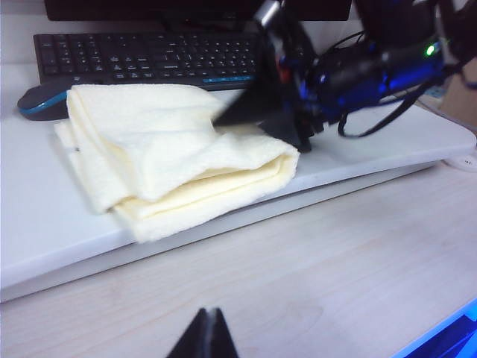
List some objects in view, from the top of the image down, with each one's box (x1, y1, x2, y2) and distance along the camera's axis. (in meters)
black keyboard: [34, 32, 256, 90], 0.529 m
cardboard box: [440, 59, 477, 134], 0.614 m
black computer mouse: [17, 76, 94, 121], 0.368 m

